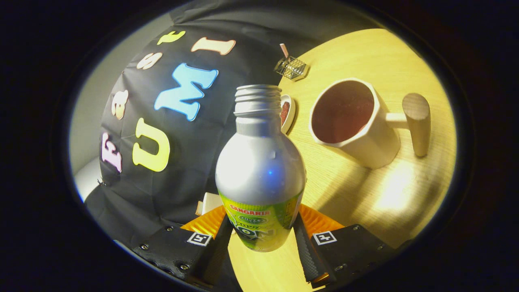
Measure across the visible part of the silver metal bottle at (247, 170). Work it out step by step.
Real span ≈ 6.0 cm
Edges: (215, 181), (300, 154)
Span in the image = sqrt((300 - 215)^2 + (181 - 154)^2) = 89 px
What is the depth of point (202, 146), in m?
0.650
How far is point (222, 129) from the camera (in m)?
0.657
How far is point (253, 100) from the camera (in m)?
0.073
